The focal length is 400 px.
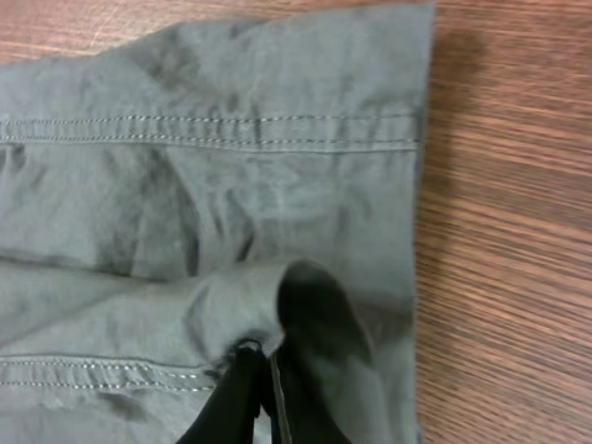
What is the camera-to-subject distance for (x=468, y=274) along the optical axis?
11.9 centimetres

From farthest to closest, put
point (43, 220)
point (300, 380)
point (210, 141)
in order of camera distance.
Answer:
point (43, 220) → point (210, 141) → point (300, 380)

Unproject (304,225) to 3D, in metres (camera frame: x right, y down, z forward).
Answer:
(0.002, 0.001, 0.133)

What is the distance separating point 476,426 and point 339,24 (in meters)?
0.126

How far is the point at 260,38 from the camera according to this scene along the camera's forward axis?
0.135 metres

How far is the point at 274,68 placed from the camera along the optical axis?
0.133 m

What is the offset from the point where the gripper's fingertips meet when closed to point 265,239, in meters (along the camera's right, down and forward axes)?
(-0.003, -0.028, 0.042)

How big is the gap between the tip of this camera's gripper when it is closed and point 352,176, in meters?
0.063

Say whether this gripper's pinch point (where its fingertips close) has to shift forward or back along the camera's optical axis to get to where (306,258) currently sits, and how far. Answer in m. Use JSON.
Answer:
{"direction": "forward", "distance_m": 0.037}

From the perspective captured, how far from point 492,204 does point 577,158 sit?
0.076 feet

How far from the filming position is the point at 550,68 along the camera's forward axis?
0.112 meters

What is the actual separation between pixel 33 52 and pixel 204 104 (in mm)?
95

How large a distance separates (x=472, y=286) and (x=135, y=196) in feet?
0.395

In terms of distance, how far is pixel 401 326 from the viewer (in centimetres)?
12.4

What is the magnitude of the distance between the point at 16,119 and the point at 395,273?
0.557ft

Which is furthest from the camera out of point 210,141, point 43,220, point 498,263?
point 43,220

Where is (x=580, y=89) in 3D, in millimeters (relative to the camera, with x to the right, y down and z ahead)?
(74, -35, 110)

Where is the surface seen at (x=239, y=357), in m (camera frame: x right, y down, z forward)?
(-0.012, 0.029, 0.084)

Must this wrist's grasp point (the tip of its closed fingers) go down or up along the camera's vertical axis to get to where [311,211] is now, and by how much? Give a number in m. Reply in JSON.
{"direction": "up", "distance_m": 0.038}

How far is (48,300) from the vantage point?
0.164m

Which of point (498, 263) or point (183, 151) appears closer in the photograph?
point (498, 263)

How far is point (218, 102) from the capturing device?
0.455ft

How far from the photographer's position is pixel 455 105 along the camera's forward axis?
0.119 metres

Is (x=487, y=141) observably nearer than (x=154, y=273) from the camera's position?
Yes

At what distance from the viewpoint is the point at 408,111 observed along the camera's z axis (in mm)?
119

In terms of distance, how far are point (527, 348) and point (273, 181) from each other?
8.8 centimetres
